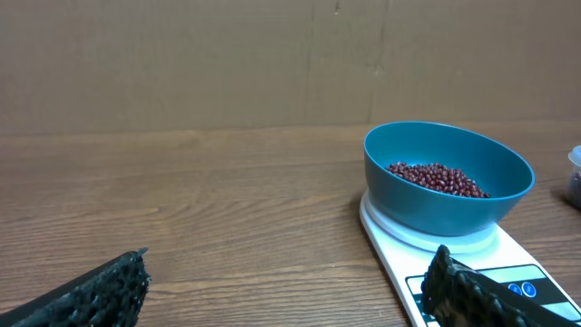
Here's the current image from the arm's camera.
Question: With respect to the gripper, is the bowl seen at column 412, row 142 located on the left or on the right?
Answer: Right.

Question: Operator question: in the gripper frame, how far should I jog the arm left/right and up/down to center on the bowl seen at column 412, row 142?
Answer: 16.1 cm to the right, 7.4 cm down.

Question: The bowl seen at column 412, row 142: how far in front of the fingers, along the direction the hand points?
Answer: 29.5 cm.

